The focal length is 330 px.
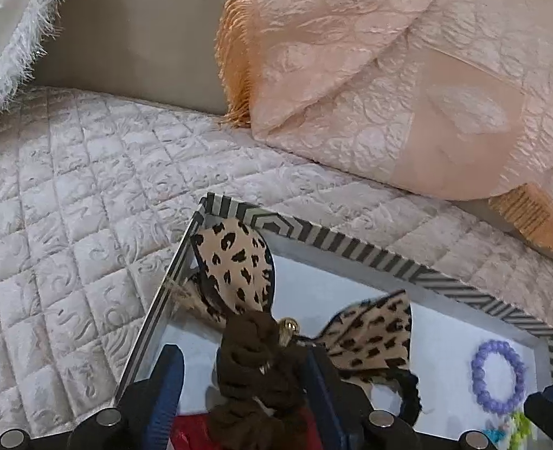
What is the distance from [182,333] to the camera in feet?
0.566

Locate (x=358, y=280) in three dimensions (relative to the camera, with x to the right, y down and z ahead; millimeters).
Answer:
(56, 36, 222)

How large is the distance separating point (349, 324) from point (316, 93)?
0.610 ft

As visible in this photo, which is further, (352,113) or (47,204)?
(352,113)

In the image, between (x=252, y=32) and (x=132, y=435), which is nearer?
(x=132, y=435)

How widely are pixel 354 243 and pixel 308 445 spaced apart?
0.120 metres

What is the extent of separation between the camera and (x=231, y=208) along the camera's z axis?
0.659 ft

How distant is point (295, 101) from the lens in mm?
272

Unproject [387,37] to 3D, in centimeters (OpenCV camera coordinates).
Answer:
(8.8, -14.7, 21.9)

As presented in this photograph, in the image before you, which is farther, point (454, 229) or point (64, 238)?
point (454, 229)

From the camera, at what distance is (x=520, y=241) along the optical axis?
330 millimetres

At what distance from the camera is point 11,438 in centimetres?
5.0

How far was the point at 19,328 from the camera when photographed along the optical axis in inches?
5.90

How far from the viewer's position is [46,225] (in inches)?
7.76

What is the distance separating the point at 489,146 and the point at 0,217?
406 millimetres

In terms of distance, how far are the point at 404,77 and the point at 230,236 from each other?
206mm

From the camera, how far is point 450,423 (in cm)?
17.5

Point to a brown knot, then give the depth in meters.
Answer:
(258, 356), 0.131 meters
